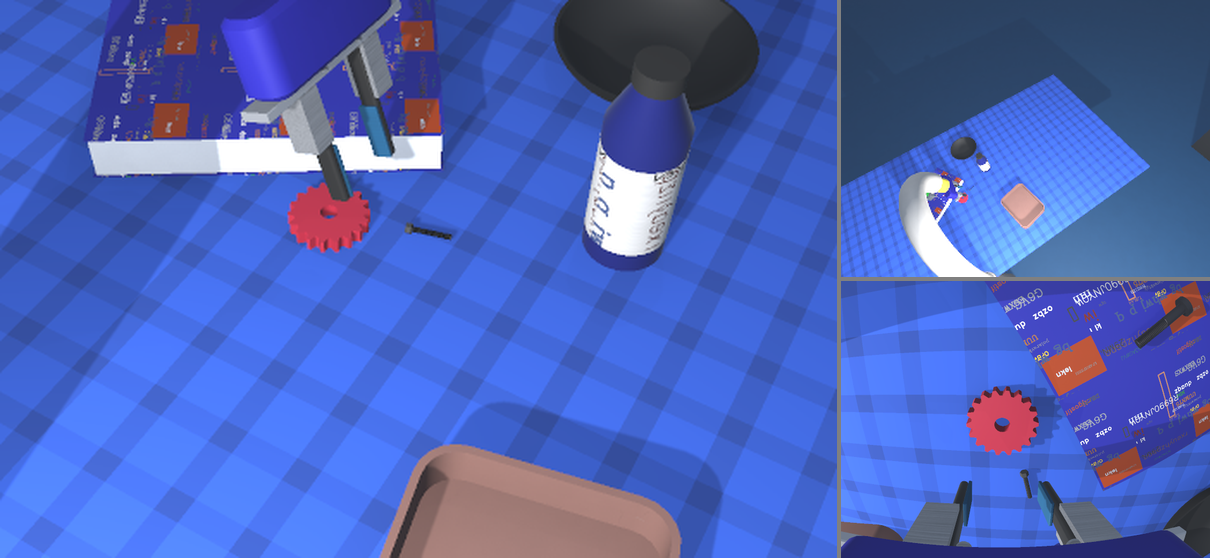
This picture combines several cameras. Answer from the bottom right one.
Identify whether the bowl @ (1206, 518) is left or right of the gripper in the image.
right
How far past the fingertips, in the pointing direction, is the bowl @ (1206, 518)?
5.8cm
